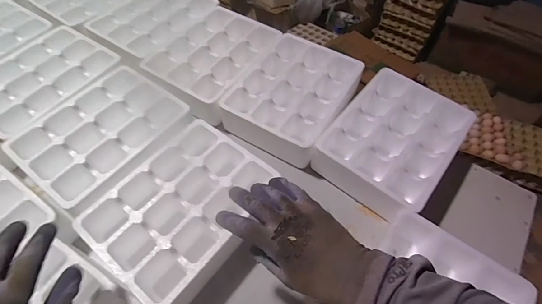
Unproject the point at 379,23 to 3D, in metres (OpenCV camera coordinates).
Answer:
(0.679, -0.807, 1.916)

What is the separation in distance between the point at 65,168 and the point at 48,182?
0.030 meters

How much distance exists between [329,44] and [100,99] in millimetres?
1447

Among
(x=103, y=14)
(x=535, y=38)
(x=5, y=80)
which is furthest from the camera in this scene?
(x=535, y=38)

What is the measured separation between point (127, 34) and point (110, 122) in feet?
0.734

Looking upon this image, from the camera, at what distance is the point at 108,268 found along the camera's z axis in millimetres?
390

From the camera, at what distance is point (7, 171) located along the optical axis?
472 mm

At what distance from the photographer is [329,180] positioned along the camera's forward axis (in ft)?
1.750

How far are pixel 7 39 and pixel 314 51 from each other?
63.0 centimetres

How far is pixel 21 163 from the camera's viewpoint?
18.88 inches

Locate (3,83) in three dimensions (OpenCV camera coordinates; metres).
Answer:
(-0.492, -0.126, 0.579)

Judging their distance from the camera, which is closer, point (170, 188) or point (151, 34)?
point (170, 188)

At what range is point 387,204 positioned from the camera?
0.473m

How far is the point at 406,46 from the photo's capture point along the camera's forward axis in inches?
75.23

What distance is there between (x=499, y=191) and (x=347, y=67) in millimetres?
353

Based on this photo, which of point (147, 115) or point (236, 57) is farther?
point (236, 57)

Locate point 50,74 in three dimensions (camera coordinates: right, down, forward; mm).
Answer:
(-422, -149, 601)

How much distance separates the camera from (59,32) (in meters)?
0.652

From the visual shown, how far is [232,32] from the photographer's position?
669 mm

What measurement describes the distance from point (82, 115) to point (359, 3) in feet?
6.342

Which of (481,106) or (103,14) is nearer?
(103,14)

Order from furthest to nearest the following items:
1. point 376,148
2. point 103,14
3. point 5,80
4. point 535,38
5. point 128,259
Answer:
point 535,38 → point 103,14 → point 5,80 → point 376,148 → point 128,259

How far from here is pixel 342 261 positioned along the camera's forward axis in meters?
0.275
